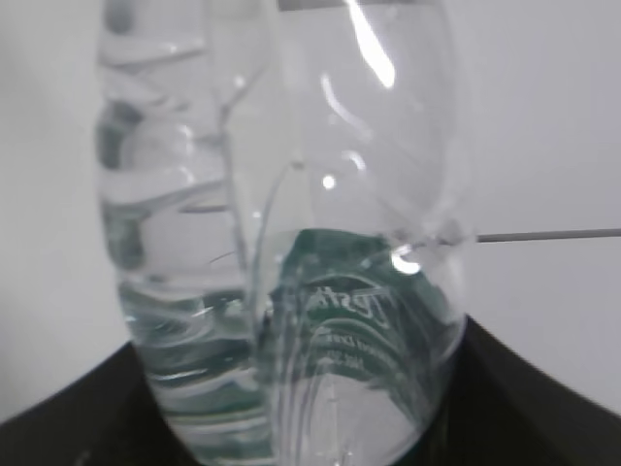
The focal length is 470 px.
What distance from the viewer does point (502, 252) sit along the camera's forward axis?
290mm

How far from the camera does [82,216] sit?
0.901ft

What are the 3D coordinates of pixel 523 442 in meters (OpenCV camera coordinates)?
(0.028, 0.030, 0.063)

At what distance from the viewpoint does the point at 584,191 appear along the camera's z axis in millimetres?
281

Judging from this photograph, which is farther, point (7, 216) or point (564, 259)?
point (564, 259)

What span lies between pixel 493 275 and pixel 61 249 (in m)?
0.247

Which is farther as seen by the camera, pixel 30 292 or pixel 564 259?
pixel 564 259

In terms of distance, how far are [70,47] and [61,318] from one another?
153mm

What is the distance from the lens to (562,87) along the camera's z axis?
0.276 metres

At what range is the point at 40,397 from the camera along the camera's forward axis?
0.752 feet

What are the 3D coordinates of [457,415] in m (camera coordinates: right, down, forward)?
(0.027, 0.037, 0.090)

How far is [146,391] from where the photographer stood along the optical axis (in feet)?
0.259

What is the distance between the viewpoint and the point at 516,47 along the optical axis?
0.277 m

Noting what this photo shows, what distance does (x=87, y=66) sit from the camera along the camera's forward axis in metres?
0.290

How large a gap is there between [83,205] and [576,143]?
287 millimetres

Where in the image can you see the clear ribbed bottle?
(291, 243)

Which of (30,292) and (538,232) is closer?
(30,292)

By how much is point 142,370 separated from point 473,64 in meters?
0.260
